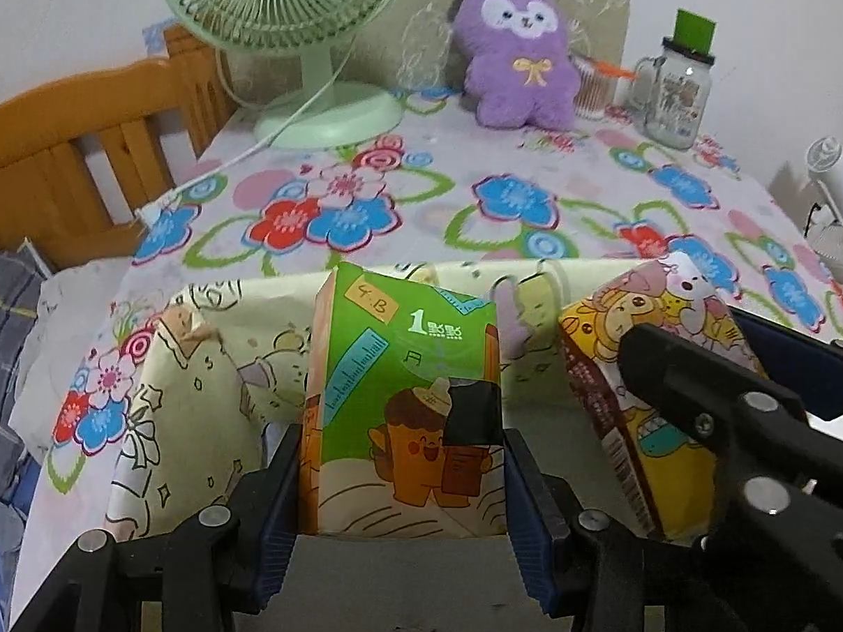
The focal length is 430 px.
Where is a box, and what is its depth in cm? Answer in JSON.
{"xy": [401, 455], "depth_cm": 9.5}
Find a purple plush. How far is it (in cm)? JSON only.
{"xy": [521, 77], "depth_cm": 39.8}
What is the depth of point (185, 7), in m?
0.26
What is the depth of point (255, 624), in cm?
14.0
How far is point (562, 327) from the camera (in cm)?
11.7
